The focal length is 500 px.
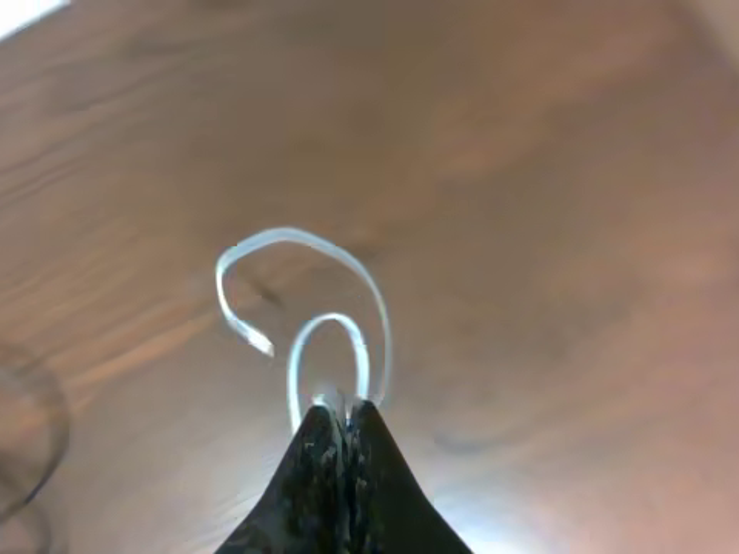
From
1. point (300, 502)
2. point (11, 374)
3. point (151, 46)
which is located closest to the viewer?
point (300, 502)

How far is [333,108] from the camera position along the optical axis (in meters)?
0.468

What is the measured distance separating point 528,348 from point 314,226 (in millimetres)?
220

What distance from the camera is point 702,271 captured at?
0.465 metres

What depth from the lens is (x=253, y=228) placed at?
456 mm

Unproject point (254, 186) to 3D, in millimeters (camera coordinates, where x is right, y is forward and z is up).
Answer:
(-107, 460, 84)

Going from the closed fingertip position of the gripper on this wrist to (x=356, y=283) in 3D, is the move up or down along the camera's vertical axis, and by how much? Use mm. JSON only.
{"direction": "up", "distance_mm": 28}

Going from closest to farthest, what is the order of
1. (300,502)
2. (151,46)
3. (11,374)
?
(300,502), (11,374), (151,46)

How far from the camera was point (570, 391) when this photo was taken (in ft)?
1.487

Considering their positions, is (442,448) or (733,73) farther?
(733,73)

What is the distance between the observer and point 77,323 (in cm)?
44.5

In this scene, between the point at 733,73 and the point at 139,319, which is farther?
the point at 733,73

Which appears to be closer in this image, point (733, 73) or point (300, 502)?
point (300, 502)

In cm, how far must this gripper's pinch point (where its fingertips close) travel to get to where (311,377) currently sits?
36.0

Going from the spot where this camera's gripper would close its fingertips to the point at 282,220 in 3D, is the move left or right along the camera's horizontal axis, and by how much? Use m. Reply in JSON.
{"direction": "left", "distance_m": 0.073}

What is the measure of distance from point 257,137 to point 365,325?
0.202 m

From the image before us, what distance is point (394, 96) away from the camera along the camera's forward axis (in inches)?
18.52

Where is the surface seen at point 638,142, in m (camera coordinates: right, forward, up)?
(0.244, 0.473, 0.123)

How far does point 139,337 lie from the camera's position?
1.461 ft

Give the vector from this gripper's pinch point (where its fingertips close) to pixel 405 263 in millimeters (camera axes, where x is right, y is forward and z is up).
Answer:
(40, 363, 46)

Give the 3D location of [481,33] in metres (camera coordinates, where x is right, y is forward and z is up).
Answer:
(0.105, 0.478, 0.231)

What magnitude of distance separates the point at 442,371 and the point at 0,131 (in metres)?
0.481

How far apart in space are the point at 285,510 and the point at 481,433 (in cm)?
41.7

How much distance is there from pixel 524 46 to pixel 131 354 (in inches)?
18.30

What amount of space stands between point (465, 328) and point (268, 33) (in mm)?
335

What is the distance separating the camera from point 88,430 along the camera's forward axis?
17.21 inches

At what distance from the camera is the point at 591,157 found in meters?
0.471
